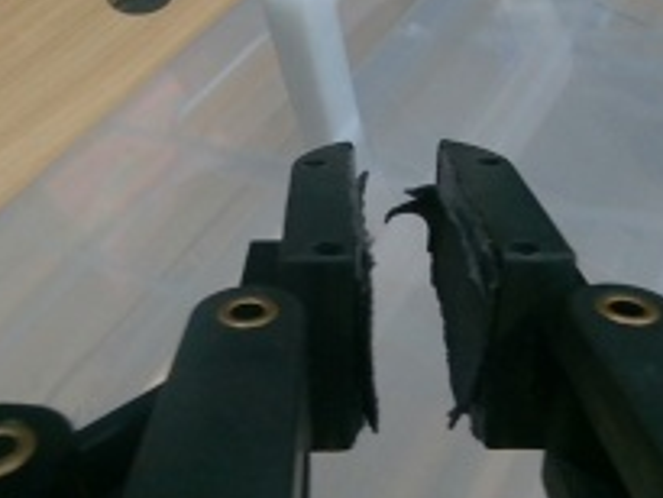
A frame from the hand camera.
Tell me the distance between the surface at (x=337, y=260) and the surface at (x=509, y=231). Report lengths in cm.
Answer:
2.2 centimetres
Tell me the distance between the surface at (x=586, y=454) and the surface at (x=512, y=305). Report lengths in cm.
Answer:
1.8 centimetres
Tell me the distance between the surface at (x=635, y=415) and the surface at (x=489, y=425). Report lengths in cm.
Answer:
3.0 centimetres
Estimate the camera's range to the surface at (x=635, y=415). Report lengths in cm.
Answer:
6.1 centimetres
Camera distance of the surface at (x=347, y=337) in cm?
Answer:
8.6 centimetres
how far away is the surface at (x=509, y=231) from the camera in this shot
Report lengths in cm.
Answer:
8.7 centimetres
Quick one: depth of the surface at (x=337, y=260) in cm?
Answer:
8.5 centimetres
Is the surface at (x=586, y=454) more than 10 centimetres from where the picture was taken? (yes/no)
Answer:
no
